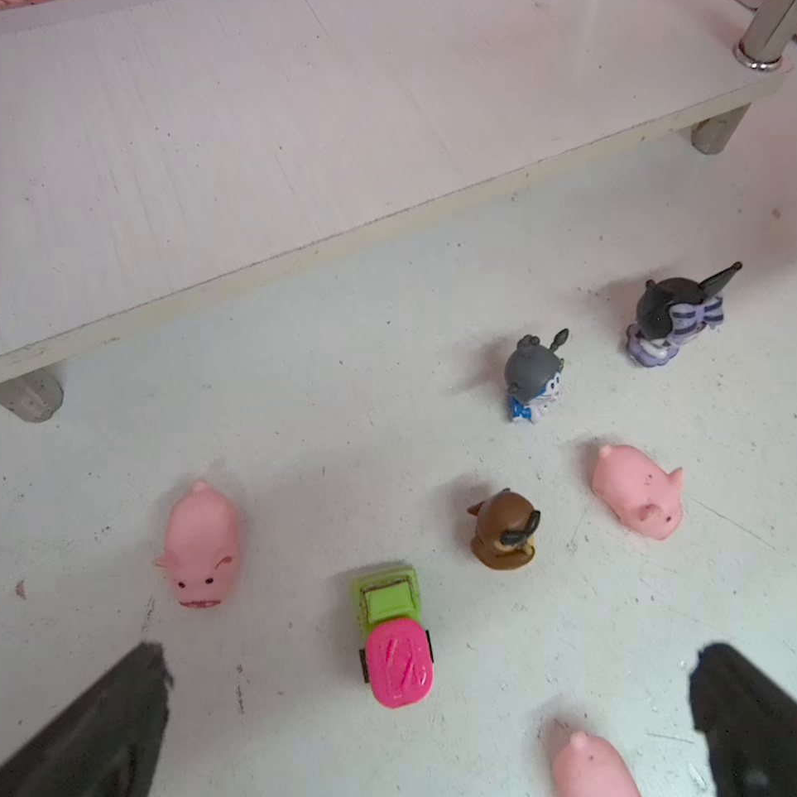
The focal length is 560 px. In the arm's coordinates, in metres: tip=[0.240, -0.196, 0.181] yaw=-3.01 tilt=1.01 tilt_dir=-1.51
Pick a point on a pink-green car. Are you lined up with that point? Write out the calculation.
Pink-green car: at (393, 643)
Going straight down, the gripper lands at: (390, 698)
Error right in the image ≈ 0.000 m
Error up in the image ≈ 0.018 m
Image right, in the arm's axes = (cos(yaw), sin(yaw)) = (cos(-3.01), sin(-3.01)) = (-0.991, -0.131)
Image up, in the arm's axes = (-sin(yaw), cos(yaw)) = (0.131, -0.991)
Move = error right × image right + error up × image up = 0.000 × (-0.991, -0.131) + 0.018 × (0.131, -0.991) = (0.002, -0.018) m
Goal = tip + move = (0.240, -0.196) + (0.002, -0.018) = (0.242, -0.214) m
Distance to move = √(0.002² + (-0.018)²) = 0.018 m
Lined up (within 0.02 m)? 0.018 < 0.02, so yes
